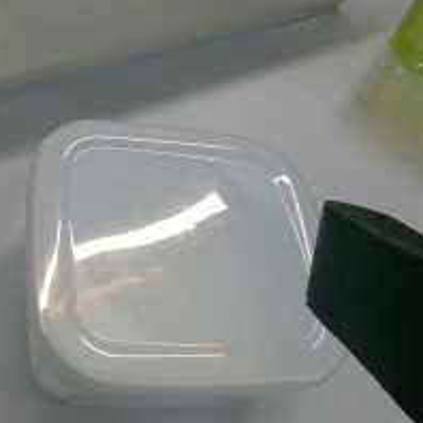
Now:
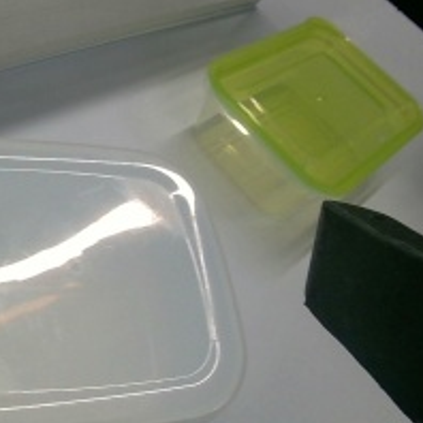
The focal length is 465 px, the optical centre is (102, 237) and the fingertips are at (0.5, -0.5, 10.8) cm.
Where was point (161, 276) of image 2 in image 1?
[267, 251]
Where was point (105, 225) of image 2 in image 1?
[214, 202]
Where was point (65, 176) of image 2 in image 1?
[176, 157]
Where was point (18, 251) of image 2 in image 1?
[139, 220]
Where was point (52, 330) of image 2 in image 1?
[172, 291]
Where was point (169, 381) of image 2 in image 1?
[279, 345]
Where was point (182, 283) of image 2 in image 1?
[287, 258]
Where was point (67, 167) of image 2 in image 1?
[178, 150]
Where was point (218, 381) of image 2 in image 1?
[325, 350]
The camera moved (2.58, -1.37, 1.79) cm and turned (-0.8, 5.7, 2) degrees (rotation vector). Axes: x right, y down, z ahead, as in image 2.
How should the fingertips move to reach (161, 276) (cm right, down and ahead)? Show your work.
Match in image 1: (267, 251)
Lens distortion: small
Without the rotation = (267, 251) rotated by (0.8, -5.7, -2) degrees = (217, 239)
Shift in x = 217 − 161 = 56 px
Pixels from centre = 217 − 102 = 115 px
Depth = (focal length × move right − pixels from centre × move ahead) / shift = (465 × 2.58 − 115 × 1.79) / 56 = (1199.7 − 205.85) / 56 = 993.85 / 56 = 17.7 cm
Right of the camera = (x − centre x) × depth / focal length = (161 − 102) × 17.7 / 465 = 2.2 cm
Down from the camera = (y − centre y) × depth / focal length = (276 − 237) × 17.7 / 465 = 1.5 cm
Offset = (right, down, depth) − fingertips = (2.2, 1.5, 17.7) − (0.5, -0.5, 10.8) = (1.7, 2.0, 6.9) cm
Would closing now pinch that exact spot? no
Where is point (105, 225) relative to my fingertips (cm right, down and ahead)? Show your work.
Match in image 1: (214, 202)
Lens distortion: small
Without the rotation = (214, 202) rotated by (0.8, -5.7, -2) degrees = (165, 193)
Shift in x = 165 − 105 = 60 px
Pixels from centre = 165 − 102 = 63 px
Depth = (focal length × move right − pixels from centre × move ahead) / shift = (465 × 2.58 − 63 × 1.79) / 60 = (1199.7 − 112.77) / 60 = 1086.93 / 60 = 18.1 cm
Right of the camera = (x − centre x) × depth / focal length = (105 − 102) × 18.1 / 465 = 0.1 cm
Down from the camera = (y − centre y) × depth / focal length = (225 − 237) × 18.1 / 465 = -0.5 cm
Offset = (right, down, depth) − fingertips = (0.1, -0.5, 18.1) − (0.5, -0.5, 10.8) = (-0.4, 0.0, 7.3) cm
Would closing now pinch that exact spot? no
